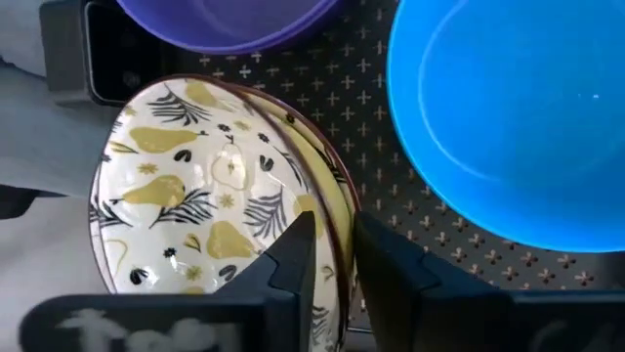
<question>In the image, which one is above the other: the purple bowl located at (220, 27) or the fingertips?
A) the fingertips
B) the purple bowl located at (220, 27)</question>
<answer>B) the purple bowl located at (220, 27)</answer>
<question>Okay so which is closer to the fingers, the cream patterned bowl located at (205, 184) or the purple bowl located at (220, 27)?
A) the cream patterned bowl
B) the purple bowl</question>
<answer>A) the cream patterned bowl</answer>
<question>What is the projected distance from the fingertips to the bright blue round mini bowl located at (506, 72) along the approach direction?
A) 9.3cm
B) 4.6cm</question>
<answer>B) 4.6cm</answer>
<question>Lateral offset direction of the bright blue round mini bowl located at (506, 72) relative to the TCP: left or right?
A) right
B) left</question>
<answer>A) right</answer>
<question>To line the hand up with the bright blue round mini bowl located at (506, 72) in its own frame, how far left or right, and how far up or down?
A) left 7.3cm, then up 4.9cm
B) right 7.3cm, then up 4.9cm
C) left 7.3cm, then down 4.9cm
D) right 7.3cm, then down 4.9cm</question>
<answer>B) right 7.3cm, then up 4.9cm</answer>
